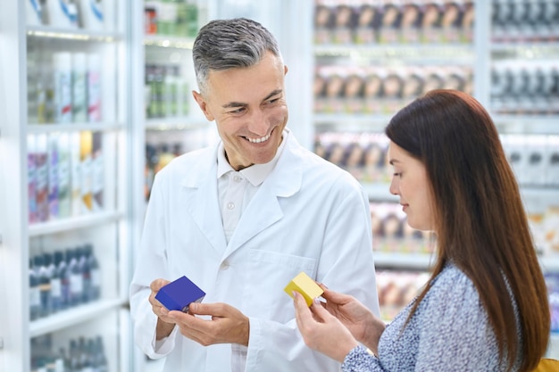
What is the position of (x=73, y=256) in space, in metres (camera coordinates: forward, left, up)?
(3.85, 1.00, -0.34)

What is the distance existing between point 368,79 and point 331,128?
1.64 feet

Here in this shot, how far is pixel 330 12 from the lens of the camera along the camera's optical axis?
18.2 feet

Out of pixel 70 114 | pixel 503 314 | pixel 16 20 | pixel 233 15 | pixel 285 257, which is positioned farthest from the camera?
pixel 233 15

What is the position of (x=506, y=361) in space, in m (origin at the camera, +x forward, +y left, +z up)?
(1.46, -0.42, -0.33)

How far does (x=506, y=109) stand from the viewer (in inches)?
204

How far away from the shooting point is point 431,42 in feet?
17.5

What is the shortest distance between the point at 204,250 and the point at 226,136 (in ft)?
0.98

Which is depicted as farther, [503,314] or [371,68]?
[371,68]

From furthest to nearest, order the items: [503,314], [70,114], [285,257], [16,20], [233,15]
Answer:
1. [233,15]
2. [70,114]
3. [16,20]
4. [285,257]
5. [503,314]

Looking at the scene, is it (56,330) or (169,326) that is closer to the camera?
(169,326)

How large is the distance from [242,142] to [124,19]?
7.25 feet

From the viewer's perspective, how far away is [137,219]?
4.05 meters

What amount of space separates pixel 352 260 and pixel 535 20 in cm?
377

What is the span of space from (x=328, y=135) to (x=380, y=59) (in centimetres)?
71

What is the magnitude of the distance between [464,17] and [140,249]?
377cm

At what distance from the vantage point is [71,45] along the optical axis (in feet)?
12.9

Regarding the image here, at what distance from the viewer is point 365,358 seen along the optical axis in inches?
62.0

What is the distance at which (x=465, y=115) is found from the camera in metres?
1.51

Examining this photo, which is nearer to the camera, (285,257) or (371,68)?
(285,257)

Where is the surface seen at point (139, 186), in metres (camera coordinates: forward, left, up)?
(4.02, 0.71, 0.00)

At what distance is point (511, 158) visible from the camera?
520cm

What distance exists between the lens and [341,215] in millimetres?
1938
